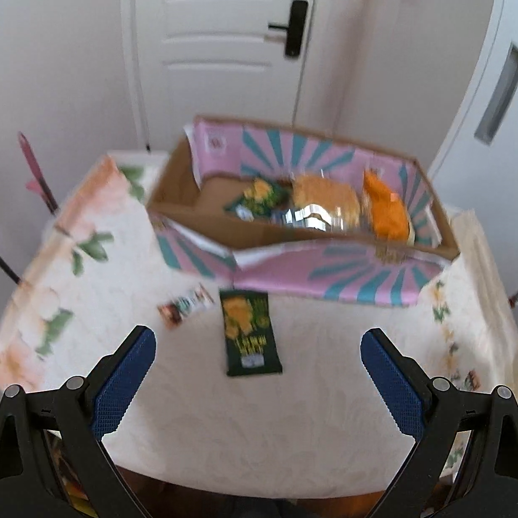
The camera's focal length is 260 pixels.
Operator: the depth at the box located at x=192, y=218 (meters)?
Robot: Around 0.210 meters
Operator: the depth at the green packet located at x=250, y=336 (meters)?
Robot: Around 0.245 meters
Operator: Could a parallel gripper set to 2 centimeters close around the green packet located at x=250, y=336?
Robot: No
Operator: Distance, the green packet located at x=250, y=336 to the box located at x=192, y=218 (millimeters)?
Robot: Around 124 millimeters
